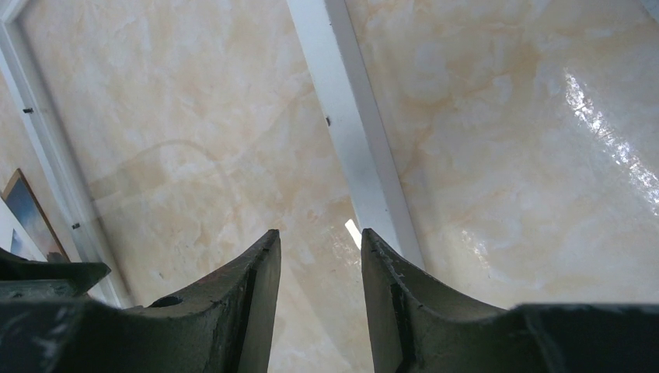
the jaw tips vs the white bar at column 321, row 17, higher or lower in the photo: Lower.
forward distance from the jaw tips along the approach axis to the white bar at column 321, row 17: 106 mm.
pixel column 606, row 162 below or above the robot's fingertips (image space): Above.
